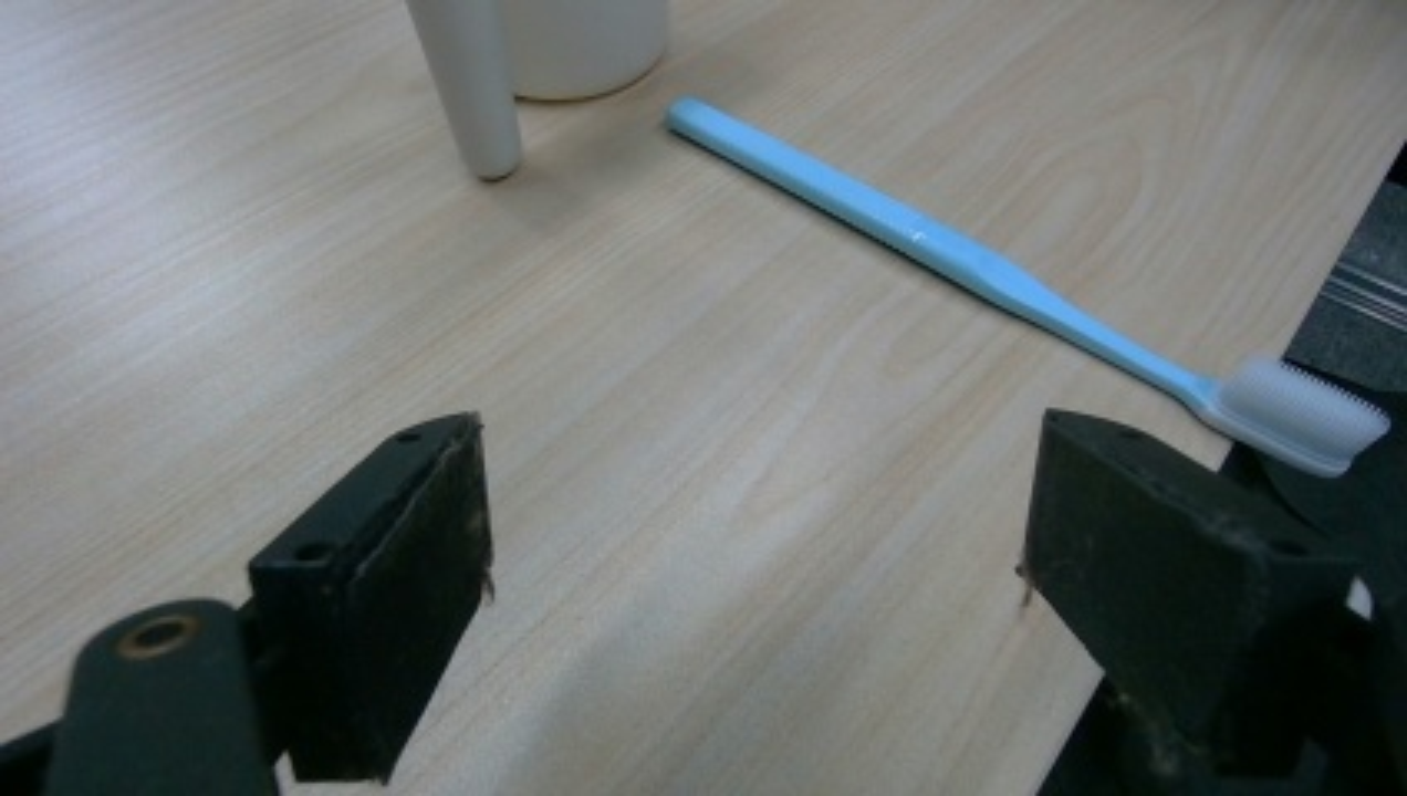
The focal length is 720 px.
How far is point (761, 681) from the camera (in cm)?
12.5
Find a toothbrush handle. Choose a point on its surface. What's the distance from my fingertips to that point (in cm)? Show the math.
Where the fingertips would meet: at (765, 446), depth ≈ 11.4 cm
Toothbrush handle: at (871, 210), depth ≈ 18.6 cm
Ahead = object depth - fingertip depth = 18.6 - 11.4 = 7.2 cm
Right of the fingertips ≈ 3.4 cm
Down from the fingertips ≈ -5.6 cm
Distance = √(ahead² + right² + down²) = √(7.2² + 3.4² + (-5.6)²) = 9.7 cm
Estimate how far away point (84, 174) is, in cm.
20.3
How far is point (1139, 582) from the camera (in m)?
0.075
